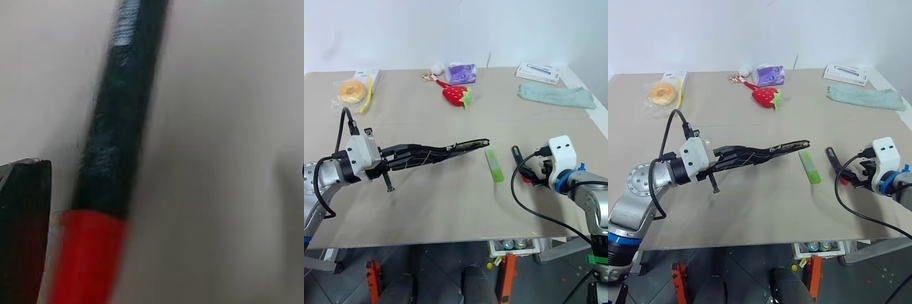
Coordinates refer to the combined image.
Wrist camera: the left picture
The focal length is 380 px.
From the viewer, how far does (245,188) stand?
109 mm

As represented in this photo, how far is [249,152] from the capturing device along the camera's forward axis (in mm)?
113

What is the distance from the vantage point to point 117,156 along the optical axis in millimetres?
102

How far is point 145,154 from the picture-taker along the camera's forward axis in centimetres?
11.1

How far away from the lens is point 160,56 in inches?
4.84

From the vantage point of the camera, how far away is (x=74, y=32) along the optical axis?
126 millimetres

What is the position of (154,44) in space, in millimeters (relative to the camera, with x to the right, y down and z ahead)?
(1, -33, 117)

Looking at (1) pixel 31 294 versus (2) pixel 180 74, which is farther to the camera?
(2) pixel 180 74

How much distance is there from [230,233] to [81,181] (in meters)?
0.04

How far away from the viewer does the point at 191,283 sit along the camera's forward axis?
3.88 inches

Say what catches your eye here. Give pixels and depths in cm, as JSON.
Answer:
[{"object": "slim black-barrelled red marker", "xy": [112, 143], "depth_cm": 10.3}]

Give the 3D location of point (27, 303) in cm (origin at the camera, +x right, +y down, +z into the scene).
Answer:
(-2.4, 2.9, 7.4)

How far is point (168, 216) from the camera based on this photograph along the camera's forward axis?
105 millimetres

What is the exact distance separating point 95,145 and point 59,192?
0.055 ft

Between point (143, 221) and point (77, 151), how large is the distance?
2.8cm

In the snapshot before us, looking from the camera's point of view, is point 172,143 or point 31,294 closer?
point 31,294

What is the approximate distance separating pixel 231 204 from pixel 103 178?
0.118ft
